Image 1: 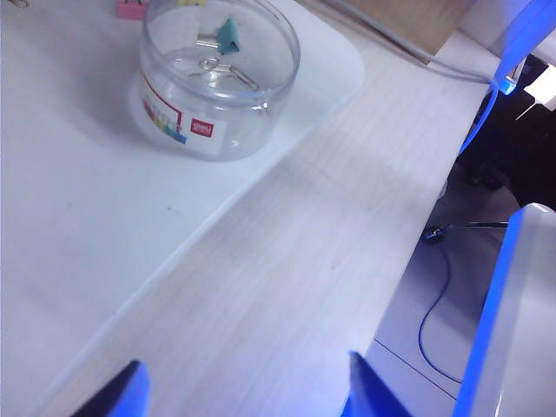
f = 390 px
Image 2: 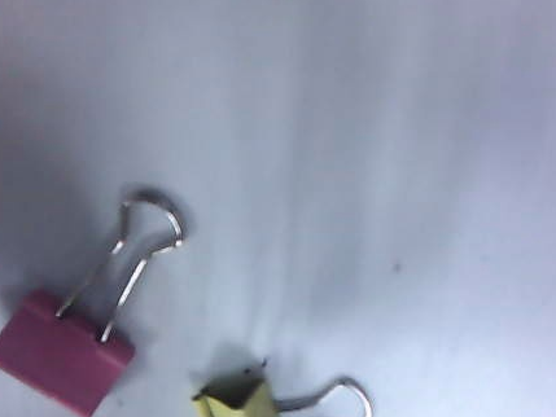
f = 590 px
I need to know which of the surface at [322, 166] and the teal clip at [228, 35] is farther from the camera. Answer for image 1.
Farther: the surface at [322, 166]
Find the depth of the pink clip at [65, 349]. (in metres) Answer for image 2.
The pink clip at [65, 349] sits about 0.125 meters away.
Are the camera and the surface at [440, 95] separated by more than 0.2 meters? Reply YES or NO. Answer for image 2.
NO.
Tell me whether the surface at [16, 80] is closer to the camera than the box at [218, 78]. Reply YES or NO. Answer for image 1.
YES.
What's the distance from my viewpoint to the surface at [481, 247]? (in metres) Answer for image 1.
1.485 meters.
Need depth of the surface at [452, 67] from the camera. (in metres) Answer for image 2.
It's roughly 0.112 meters from the lens.
